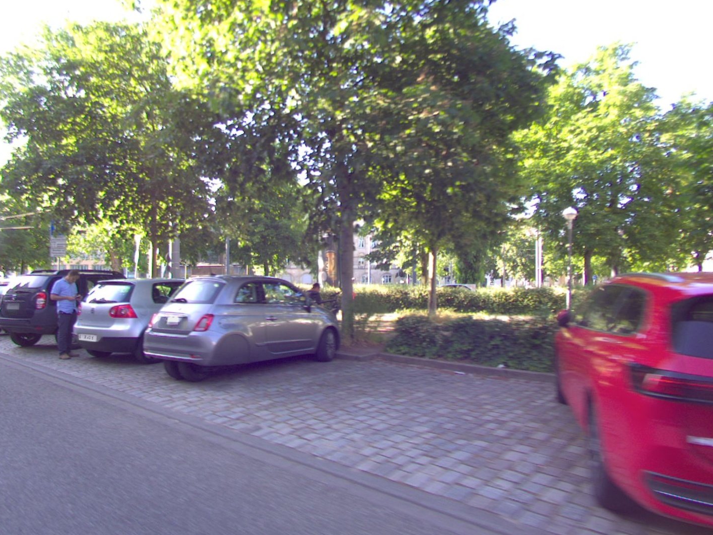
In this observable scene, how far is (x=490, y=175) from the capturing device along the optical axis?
28.3 ft

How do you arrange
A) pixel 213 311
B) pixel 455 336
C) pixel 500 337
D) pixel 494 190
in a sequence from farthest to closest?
pixel 494 190
pixel 455 336
pixel 500 337
pixel 213 311

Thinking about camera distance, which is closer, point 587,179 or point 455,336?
point 455,336

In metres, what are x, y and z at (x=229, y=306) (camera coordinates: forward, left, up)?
(6.87, 1.78, -0.53)

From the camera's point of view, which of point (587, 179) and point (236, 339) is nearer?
point (236, 339)

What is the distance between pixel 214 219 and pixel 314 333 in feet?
20.7

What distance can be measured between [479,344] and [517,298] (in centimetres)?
1255

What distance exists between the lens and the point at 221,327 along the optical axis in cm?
664

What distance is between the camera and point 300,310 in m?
8.04

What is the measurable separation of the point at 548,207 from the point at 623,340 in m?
22.9

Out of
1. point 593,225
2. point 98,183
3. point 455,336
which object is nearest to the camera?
point 455,336

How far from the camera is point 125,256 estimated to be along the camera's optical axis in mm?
37266

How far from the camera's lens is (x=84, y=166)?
491 inches

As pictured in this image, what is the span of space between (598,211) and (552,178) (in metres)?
4.10

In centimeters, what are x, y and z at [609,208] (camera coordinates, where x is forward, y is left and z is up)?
(2530, -1234, 277)

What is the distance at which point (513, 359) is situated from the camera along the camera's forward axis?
788cm

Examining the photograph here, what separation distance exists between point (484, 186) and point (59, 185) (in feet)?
32.6

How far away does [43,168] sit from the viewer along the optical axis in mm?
11431

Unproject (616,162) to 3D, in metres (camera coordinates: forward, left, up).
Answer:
(24.63, -12.31, 4.81)

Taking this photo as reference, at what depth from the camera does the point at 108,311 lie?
8.04 m

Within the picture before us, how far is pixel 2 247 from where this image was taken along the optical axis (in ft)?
143

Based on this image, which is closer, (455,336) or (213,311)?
(213,311)

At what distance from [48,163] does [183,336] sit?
26.8 ft
